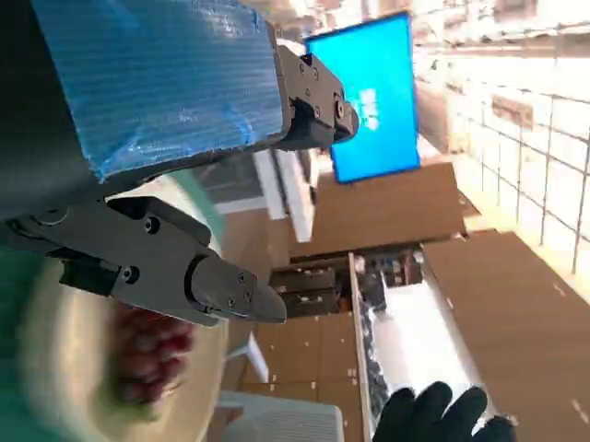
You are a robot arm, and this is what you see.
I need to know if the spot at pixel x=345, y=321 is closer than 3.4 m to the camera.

yes

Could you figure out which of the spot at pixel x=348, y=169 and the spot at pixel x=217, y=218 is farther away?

the spot at pixel x=348, y=169

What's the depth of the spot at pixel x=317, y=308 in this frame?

about 3.06 m

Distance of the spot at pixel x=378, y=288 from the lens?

about 3.31 m

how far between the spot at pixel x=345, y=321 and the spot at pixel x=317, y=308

about 0.46 m

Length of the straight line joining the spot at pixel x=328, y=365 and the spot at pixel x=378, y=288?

about 1.19 m

